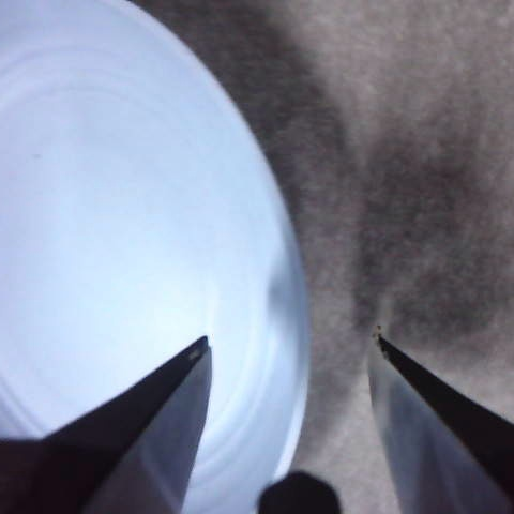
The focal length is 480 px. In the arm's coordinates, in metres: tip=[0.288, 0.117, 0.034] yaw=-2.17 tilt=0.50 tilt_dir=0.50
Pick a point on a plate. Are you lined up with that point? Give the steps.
Plate: pixel (79, 236)
Going straight down, the gripper lands at: (333, 340)
Offset right in the image ≈ -0.088 m
Offset up in the image ≈ 0.028 m
Image right, in the arm's axes = (cos(yaw), sin(yaw)) = (cos(-2.17), sin(-2.17)) = (-0.564, -0.826)
Image up, in the arm's axes = (-sin(yaw), cos(yaw)) = (0.826, -0.564)
Move = offset right · image right + offset up · image up = -0.088 · (-0.564, -0.826) + 0.028 · (0.826, -0.564) = (0.073, 0.057) m
Target = tip + move = (0.288, 0.117) + (0.073, 0.057) = (0.361, 0.174) m
Distance to move = √(0.073² + 0.057²) = 0.093 m
Lined up (within 0.02 m)? 0.093 ≥ 0.02, so no
